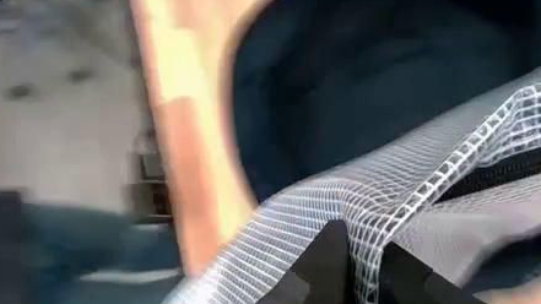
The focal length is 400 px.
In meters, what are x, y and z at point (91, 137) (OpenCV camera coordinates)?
(-0.725, -0.055, 1.713)

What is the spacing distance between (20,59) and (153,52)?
5.945 ft

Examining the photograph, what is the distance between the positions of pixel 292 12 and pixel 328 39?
0.050 metres

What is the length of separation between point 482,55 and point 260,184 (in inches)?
9.81

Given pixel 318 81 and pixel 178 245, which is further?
pixel 178 245

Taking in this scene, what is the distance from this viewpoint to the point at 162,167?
0.516 metres

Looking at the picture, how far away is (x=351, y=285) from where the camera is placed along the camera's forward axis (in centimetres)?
8.5

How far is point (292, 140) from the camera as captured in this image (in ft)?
1.362

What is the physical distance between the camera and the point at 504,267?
1.054 feet

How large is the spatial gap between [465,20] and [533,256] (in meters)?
0.229

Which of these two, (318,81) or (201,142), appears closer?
(318,81)

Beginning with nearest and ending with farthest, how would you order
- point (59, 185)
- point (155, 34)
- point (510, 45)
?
point (510, 45) → point (155, 34) → point (59, 185)

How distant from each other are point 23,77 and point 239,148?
1999 mm

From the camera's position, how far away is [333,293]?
0.064 meters

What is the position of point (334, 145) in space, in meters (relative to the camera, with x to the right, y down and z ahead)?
(0.068, -0.007, 0.414)

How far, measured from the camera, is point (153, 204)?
465 millimetres

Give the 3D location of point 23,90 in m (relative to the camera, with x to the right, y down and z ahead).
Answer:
(-1.143, -0.286, 1.996)

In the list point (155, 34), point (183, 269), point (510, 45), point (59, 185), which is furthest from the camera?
point (59, 185)

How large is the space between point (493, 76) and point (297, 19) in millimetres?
194

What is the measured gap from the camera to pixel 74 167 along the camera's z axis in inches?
68.58

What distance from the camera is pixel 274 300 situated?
0.203 feet

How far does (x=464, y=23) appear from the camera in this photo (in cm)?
37.5

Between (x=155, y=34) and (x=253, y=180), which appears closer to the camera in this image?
(x=253, y=180)
